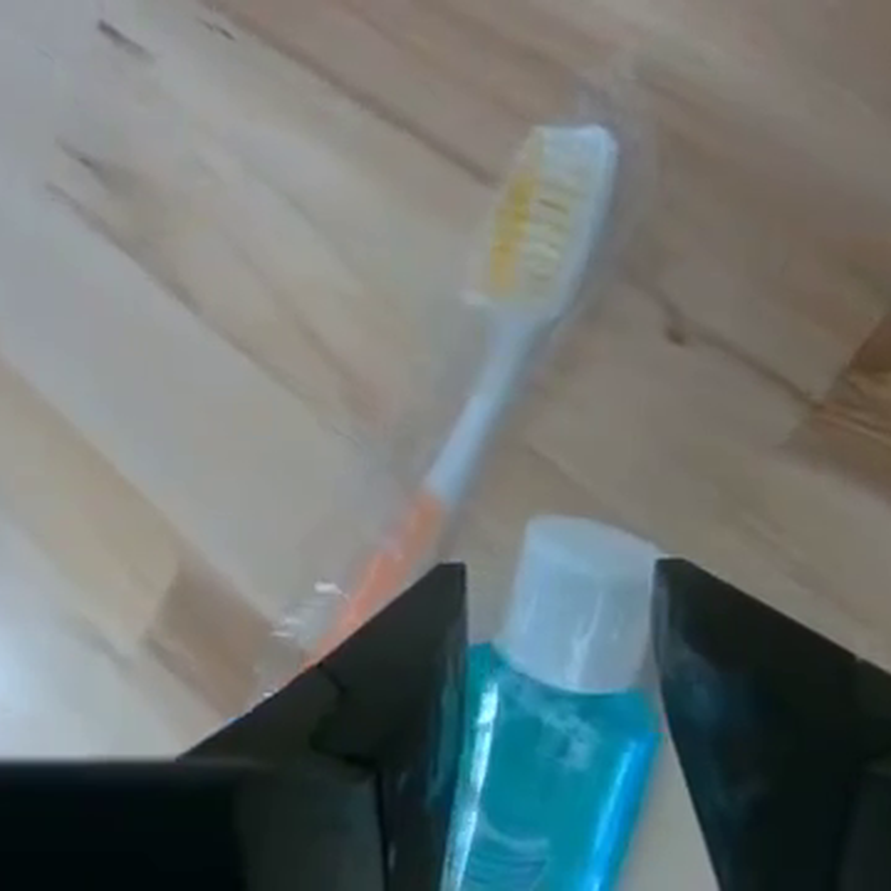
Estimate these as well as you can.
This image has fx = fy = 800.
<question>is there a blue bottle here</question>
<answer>yes</answer>
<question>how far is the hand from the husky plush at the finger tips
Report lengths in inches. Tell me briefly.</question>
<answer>I can't see the husky plush here.</answer>
